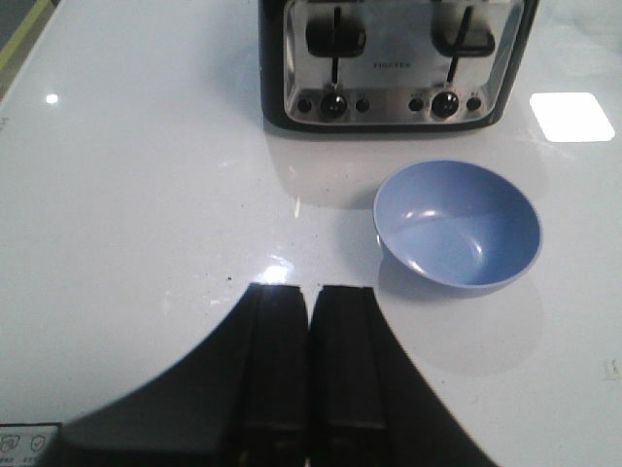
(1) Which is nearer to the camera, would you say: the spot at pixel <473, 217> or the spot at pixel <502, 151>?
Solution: The spot at pixel <473, 217>, by the look of it.
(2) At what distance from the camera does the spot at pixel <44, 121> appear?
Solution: It's about 0.540m away.
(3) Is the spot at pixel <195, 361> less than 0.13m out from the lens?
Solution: Yes
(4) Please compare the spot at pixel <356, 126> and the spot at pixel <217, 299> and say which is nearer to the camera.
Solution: Should be the spot at pixel <217, 299>.
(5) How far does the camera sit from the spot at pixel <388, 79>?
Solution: Close to 0.474m.
